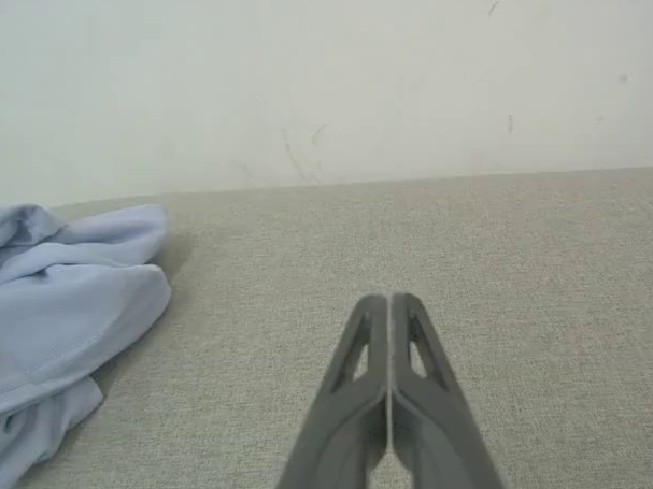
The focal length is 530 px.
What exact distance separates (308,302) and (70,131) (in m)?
0.477

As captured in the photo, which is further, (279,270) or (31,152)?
(31,152)

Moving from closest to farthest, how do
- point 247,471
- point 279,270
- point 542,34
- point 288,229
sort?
point 247,471, point 279,270, point 288,229, point 542,34

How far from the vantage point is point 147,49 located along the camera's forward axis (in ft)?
2.022

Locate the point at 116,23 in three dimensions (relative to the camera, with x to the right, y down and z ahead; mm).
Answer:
(-218, -233, 604)

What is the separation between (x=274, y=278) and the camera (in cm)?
36.9

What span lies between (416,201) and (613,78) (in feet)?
1.024

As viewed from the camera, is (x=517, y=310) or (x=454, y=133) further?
(x=454, y=133)

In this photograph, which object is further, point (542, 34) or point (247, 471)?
point (542, 34)

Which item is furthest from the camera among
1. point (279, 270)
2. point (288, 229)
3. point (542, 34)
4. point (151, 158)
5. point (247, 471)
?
point (151, 158)

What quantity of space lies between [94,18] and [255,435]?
51.8cm

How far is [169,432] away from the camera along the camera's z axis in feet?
0.908

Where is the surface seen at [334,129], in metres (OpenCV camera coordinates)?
(0.010, -0.136, 0.640)

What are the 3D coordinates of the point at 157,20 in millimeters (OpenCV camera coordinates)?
(-175, -235, 598)

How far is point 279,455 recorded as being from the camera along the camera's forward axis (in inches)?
9.94

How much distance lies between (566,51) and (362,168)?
270 millimetres

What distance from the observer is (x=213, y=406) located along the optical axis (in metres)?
0.283

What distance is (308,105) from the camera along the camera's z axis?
629 millimetres

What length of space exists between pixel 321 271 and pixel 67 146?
1.527ft

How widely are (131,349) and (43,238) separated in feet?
0.310

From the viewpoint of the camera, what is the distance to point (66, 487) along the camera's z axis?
26.3 cm

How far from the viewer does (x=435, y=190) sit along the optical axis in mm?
466

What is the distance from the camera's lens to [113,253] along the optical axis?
358 mm
